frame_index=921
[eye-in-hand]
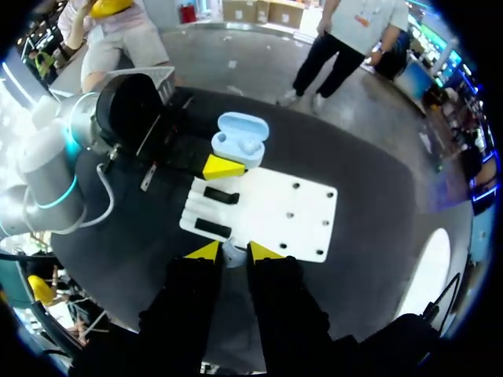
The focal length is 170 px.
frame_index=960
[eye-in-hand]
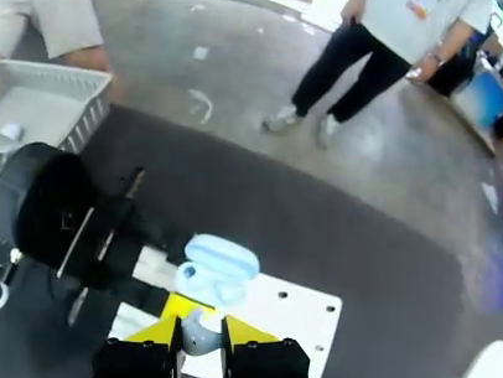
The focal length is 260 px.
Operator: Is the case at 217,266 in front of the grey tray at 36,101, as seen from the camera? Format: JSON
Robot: {"value": true}
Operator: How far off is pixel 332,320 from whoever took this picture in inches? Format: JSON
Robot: {"value_in": 13.0}
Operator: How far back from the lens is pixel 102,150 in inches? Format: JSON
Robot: {"value_in": 14.3}
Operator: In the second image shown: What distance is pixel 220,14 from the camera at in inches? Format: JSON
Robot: {"value_in": 73.5}
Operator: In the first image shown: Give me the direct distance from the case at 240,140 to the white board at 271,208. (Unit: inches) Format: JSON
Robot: {"value_in": 7.4}
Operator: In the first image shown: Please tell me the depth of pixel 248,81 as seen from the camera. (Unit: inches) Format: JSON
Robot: {"value_in": 51.7}
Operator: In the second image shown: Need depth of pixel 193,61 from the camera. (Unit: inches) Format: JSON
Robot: {"value_in": 59.1}
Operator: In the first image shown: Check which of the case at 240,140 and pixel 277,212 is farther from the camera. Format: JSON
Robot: {"value": "pixel 277,212"}
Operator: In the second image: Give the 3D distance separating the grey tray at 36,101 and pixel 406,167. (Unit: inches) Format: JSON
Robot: {"value_in": 71.2}
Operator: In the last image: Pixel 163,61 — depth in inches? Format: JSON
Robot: {"value_in": 57.1}
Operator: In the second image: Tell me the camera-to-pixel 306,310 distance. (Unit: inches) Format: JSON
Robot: {"value_in": 13.0}
